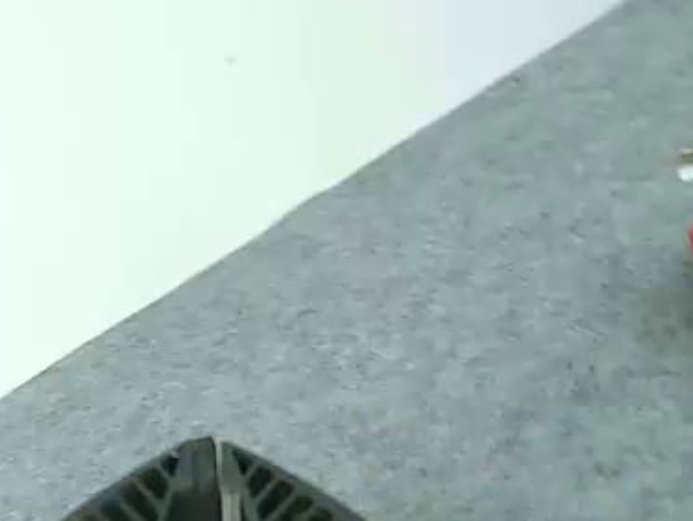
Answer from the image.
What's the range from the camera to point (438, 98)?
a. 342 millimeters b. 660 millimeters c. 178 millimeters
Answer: b
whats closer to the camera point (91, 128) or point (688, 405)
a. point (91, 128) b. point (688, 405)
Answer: b
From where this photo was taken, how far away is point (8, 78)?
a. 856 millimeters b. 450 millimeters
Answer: b
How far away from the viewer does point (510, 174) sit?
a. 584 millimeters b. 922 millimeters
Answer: a
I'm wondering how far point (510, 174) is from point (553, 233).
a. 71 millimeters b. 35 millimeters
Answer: a
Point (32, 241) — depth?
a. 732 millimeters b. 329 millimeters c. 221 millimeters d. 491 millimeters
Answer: d
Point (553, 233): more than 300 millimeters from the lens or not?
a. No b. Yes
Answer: b
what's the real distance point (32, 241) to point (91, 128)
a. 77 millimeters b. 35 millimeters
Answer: a
